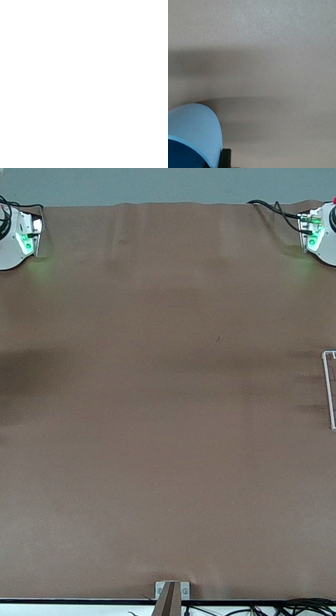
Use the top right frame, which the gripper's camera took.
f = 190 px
distance camera pixel (211, 65)
(Unit: millimeters) Answer in a sentence. The picture puts pixel (211, 65) at a depth of 206 mm.
For this image, determine the depth of pixel (218, 106). (Unit: millimeters) Answer in a sentence. Pixel (218, 106) has a depth from the camera of 218 mm.
camera to pixel (298, 103) distance pls
(Unit: millimeters) Answer in a sentence. The distance between the lens and pixel (298, 103) is 225 mm.
Tell me how far it is between pixel (298, 103) and pixel (247, 83). (Unit: millimeters) Answer in a sentence. The real-world distance between pixel (298, 103) and pixel (247, 83) is approximately 64 mm.
Could you estimate how far pixel (177, 17) is from the camera in millimeters? Answer in a sentence. The range from the camera to pixel (177, 17) is 192 mm.
In this picture, how far from the camera is pixel (247, 83) in millimeters? Answer in a sentence. From the lens, pixel (247, 83) is about 214 mm away.
Depth to pixel (229, 34), please. (Unit: millimeters) Answer in a sentence. Relative to the camera, pixel (229, 34) sits at a depth of 200 mm.
Find the depth of pixel (229, 141). (Unit: millimeters) Answer in a sentence. Pixel (229, 141) has a depth from the camera of 230 mm.
